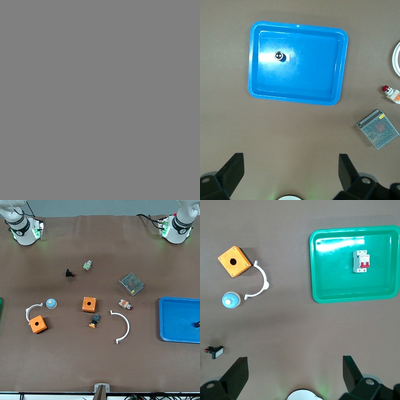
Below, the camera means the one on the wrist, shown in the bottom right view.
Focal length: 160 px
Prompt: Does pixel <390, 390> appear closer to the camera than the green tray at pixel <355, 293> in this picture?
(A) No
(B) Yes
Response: B

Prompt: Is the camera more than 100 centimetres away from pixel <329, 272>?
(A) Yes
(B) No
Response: B

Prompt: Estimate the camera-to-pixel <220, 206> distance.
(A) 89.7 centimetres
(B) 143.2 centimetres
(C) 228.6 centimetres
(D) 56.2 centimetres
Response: D

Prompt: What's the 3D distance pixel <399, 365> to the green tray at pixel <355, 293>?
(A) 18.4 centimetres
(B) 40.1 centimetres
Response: B

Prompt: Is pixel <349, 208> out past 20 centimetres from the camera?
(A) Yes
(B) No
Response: A

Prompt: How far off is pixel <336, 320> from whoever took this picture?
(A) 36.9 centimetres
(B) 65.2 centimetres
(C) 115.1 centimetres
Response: B

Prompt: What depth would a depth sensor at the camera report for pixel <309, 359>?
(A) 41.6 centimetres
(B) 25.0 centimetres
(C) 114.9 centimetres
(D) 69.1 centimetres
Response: D

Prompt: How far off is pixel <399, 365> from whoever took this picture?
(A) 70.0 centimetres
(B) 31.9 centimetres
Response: A

